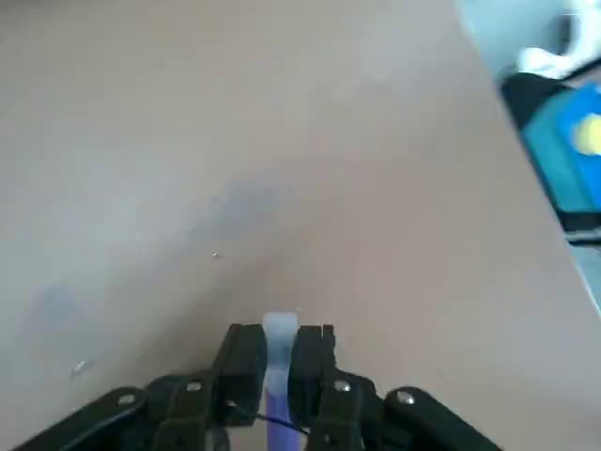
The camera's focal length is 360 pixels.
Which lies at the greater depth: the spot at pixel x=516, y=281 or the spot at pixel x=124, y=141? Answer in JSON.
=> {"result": "spot at pixel x=516, y=281"}
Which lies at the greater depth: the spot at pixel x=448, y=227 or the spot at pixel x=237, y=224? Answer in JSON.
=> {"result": "spot at pixel x=448, y=227"}
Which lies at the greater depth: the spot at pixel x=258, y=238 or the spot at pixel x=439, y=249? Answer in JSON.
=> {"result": "spot at pixel x=439, y=249"}
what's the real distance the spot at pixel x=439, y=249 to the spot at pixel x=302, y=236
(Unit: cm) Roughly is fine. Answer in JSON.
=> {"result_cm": 23}
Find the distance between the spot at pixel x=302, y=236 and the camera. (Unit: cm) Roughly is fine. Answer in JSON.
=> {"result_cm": 46}
